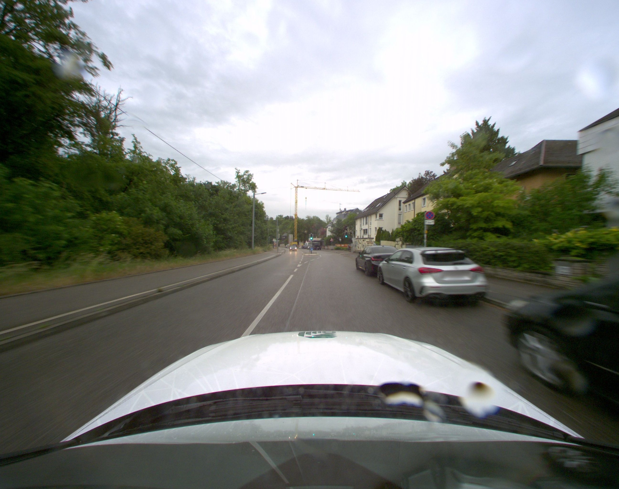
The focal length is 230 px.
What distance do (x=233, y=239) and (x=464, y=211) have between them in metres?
24.7

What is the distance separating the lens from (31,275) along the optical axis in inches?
274

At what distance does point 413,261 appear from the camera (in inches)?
243

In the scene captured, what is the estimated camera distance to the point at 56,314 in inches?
183

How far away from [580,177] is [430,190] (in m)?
7.24

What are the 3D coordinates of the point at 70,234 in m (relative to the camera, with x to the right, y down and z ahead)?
(-9.91, -0.36, 9.41)

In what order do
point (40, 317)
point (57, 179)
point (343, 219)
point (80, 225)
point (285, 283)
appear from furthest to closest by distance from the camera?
point (343, 219), point (57, 179), point (80, 225), point (285, 283), point (40, 317)

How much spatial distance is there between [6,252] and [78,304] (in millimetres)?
4642

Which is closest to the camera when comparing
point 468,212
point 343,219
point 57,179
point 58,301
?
point 58,301

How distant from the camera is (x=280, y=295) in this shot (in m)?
6.96

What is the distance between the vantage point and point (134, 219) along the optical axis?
1278 cm

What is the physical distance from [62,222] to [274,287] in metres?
8.85

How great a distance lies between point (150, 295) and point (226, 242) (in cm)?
1840

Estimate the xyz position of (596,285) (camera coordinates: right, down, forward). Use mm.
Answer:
(2510, 369, 2054)

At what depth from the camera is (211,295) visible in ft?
23.4

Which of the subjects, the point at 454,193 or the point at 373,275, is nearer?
the point at 373,275

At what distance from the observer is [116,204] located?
52.2ft

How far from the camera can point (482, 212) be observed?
12131 millimetres

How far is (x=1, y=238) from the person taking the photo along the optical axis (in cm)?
673

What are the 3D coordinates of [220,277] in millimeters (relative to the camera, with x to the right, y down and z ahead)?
(-4295, 1559, 10641)

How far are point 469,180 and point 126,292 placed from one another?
1742cm

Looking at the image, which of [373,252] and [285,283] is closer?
[285,283]

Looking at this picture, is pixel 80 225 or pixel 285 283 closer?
pixel 285 283
